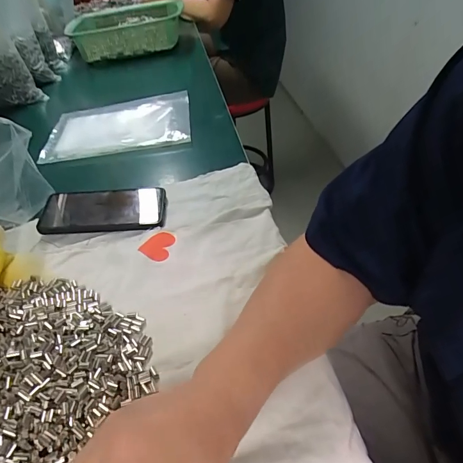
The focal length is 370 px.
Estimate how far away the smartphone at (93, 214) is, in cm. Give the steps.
Edge pixels: (40, 215), (165, 207)
Real span across the view: about 17.0 cm
Span in the image = sqrt((165 - 40)^2 + (215 - 207)^2) = 125 px
Depth = focal length * real span / span in the image = 370 * 17.0 / 125 = 50.3 cm
